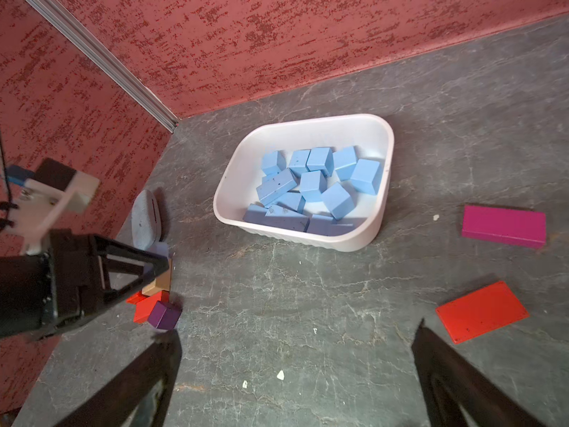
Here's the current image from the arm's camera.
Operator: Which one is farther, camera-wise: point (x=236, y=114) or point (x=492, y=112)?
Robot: Point (x=236, y=114).
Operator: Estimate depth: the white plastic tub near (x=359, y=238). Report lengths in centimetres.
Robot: Approximately 24.3 centimeters.
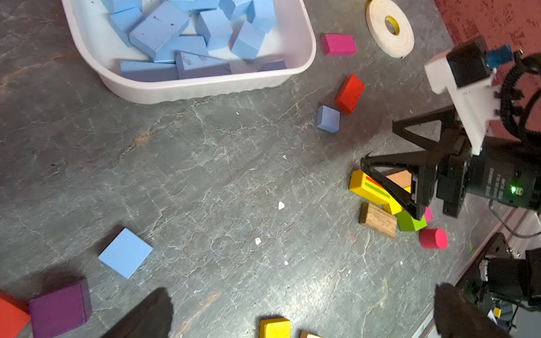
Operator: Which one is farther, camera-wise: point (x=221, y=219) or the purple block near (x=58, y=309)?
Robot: Point (x=221, y=219).
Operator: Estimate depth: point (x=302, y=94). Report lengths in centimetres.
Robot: Approximately 38.4 centimeters.
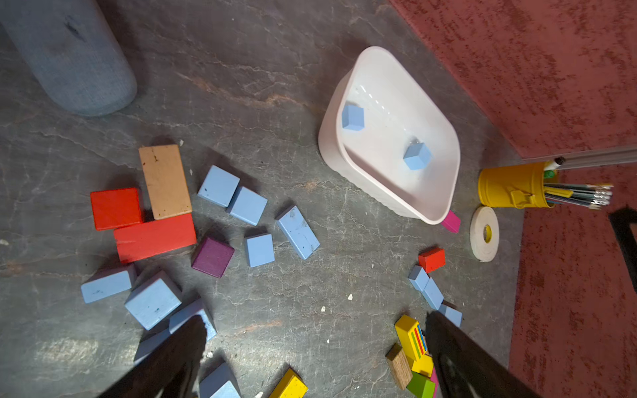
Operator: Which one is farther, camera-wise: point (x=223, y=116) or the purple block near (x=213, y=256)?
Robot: Point (x=223, y=116).
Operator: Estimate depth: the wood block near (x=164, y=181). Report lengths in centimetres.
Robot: Approximately 19.7 centimeters.
